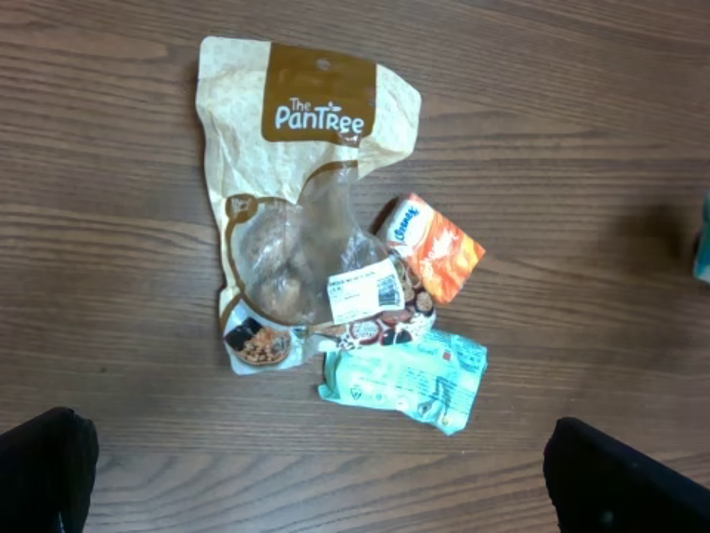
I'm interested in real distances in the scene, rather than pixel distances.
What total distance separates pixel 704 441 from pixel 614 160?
10.95 inches

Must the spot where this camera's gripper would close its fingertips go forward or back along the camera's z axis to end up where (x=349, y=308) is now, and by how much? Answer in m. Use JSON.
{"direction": "forward", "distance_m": 0.216}

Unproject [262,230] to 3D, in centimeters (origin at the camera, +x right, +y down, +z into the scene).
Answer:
(-6.2, -2.4, 31.4)

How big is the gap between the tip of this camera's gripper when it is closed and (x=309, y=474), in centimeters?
28.5

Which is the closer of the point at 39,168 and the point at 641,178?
the point at 39,168

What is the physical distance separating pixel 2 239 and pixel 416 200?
277 millimetres

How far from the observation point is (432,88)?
38.9cm

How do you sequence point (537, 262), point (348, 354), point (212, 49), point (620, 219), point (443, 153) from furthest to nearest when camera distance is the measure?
1. point (620, 219)
2. point (537, 262)
3. point (443, 153)
4. point (348, 354)
5. point (212, 49)

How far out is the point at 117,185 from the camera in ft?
1.018

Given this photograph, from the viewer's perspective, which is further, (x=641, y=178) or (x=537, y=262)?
(x=641, y=178)

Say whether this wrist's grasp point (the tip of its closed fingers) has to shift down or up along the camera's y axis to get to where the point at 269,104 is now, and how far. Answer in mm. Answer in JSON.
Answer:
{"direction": "up", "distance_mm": 131}

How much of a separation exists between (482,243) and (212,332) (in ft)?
0.739

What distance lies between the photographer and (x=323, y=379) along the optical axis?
13.99 inches

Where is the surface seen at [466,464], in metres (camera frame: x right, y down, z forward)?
(0.089, 0.159, 0.394)

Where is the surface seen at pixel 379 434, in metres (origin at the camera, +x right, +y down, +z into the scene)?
(0.018, 0.129, 0.370)

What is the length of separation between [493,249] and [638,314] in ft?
0.526

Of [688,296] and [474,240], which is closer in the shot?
[474,240]

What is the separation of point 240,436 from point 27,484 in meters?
0.277

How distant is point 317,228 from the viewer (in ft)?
1.017

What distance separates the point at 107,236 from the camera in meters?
0.308

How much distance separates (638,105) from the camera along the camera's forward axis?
1.499 ft

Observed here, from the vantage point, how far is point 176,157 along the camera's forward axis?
32.3cm

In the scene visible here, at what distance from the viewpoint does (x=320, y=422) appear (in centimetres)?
35.5

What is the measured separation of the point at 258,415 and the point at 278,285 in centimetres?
10.0

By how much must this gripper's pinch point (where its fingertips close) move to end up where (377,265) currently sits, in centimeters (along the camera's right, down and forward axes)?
(2.3, -3.4, 21.5)

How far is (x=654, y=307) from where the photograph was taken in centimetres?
45.8

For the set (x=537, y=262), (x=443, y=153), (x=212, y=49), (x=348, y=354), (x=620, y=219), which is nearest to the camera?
(x=212, y=49)
